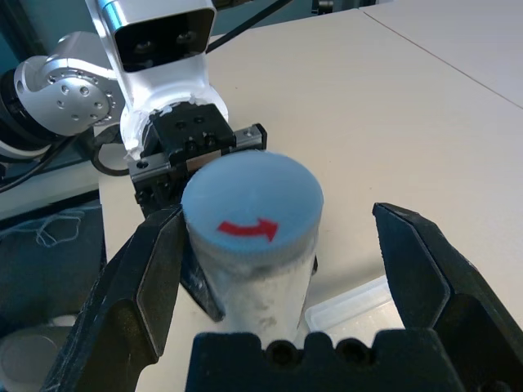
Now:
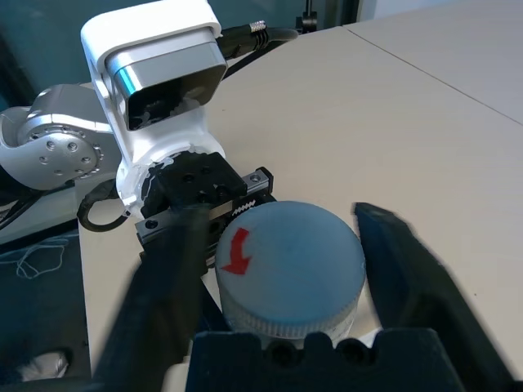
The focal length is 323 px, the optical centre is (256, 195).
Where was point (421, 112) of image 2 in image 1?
[430, 94]
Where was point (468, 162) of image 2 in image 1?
[472, 144]
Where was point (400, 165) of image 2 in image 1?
[404, 144]
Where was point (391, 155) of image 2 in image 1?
[396, 135]
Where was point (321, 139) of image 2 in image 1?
[329, 117]
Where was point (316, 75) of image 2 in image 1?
[329, 55]
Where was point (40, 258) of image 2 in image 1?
[58, 228]
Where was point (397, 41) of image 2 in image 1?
[413, 23]
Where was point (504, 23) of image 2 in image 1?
out of view
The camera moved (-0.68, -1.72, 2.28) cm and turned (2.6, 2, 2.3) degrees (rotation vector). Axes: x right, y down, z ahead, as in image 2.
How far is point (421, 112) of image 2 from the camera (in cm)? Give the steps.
Same point in image 1: (430, 94)
Lens distortion: small
With the camera's turn undone = (430, 94) rotated by (-2.6, -2, -2.3) degrees = (410, 105)
Disparity in x = 410 - 421 = -11 px
Pixels from centre = 410 - 256 = 154 px
Depth = (focal length · move right - pixels from centre · move ahead) / disparity = (323 · (-0.68) - 154 · 2.28) / (-11) = (-219.64 - 351.12) / (-11) = -570.76 / (-11) = 51.9 cm
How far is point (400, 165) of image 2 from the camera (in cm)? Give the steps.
Same point in image 1: (404, 144)
Lens distortion: small
With the camera's turn undone = (404, 144) rotated by (-2.6, -2, -2.3) degrees = (388, 154)
Disparity in x = 388 - 400 = -12 px
Pixels from centre = 388 - 256 = 132 px
Depth = (focal length · move right - pixels from centre · move ahead) / disparity = (323 · (-0.68) - 132 · 2.28) / (-12) = (-219.64 - 300.96) / (-12) = -520.6 / (-12) = 43.4 cm
